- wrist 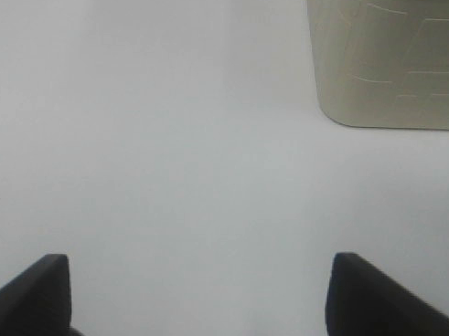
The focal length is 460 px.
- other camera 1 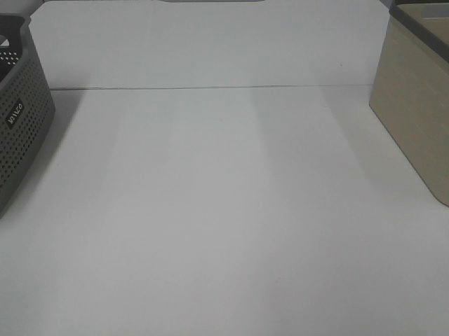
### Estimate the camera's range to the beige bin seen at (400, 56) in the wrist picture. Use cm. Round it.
Looks like 34 centimetres.

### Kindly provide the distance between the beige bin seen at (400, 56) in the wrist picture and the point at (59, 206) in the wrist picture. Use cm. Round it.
Estimated: 28 centimetres.

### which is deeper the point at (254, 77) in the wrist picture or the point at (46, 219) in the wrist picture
The point at (254, 77) in the wrist picture is farther.

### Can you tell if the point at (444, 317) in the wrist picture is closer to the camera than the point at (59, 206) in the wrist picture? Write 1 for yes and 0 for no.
1

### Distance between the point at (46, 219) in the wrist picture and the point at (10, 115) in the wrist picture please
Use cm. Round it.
That's roughly 12 centimetres.

